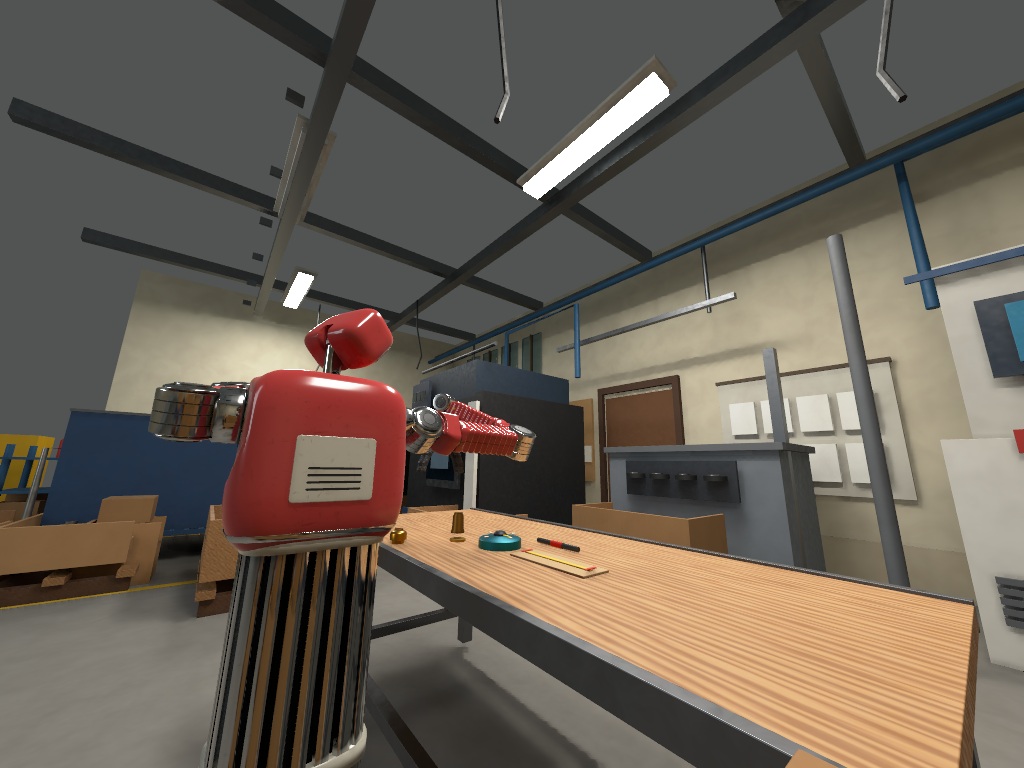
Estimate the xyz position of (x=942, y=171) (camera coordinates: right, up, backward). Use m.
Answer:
(4.556, 2.249, -3.910)

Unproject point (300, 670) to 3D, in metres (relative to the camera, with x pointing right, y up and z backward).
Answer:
(-0.386, -0.523, -0.674)

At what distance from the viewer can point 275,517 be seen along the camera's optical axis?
0.656 meters

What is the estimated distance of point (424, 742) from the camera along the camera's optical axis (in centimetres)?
158.1

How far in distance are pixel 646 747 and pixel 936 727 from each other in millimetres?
1571

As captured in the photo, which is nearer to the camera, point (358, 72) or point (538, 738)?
point (538, 738)

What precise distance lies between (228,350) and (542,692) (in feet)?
30.264

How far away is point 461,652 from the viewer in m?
2.342

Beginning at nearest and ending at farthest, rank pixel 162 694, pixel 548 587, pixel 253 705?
pixel 253 705
pixel 548 587
pixel 162 694

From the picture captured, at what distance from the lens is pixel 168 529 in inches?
163.91

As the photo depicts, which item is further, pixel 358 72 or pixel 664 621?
pixel 358 72

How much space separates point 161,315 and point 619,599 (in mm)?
10136

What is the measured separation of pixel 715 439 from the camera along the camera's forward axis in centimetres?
528.2

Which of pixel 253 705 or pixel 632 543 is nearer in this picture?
pixel 253 705

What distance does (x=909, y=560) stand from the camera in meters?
3.680

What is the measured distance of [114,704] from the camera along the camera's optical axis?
1.786 metres

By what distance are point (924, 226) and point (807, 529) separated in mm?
3482

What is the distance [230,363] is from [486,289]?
5.907m

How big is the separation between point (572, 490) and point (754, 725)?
5183 mm

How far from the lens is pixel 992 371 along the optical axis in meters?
2.483

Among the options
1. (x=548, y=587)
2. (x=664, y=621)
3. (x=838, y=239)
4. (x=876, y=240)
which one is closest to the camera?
(x=664, y=621)

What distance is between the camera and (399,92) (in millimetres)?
3605

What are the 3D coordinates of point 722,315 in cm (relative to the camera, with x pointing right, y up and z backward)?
(311.3, 101.3, -546.3)
